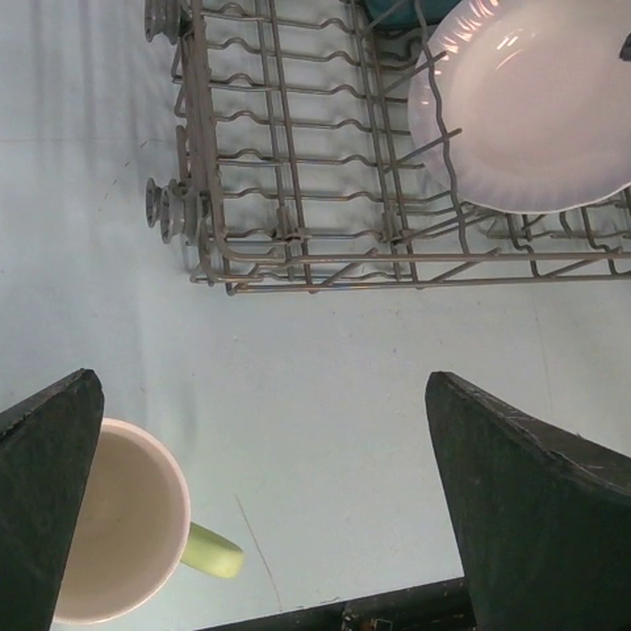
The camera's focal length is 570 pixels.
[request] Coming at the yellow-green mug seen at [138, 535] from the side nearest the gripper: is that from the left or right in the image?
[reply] Right.
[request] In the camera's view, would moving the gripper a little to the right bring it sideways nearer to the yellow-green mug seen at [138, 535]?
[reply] No.
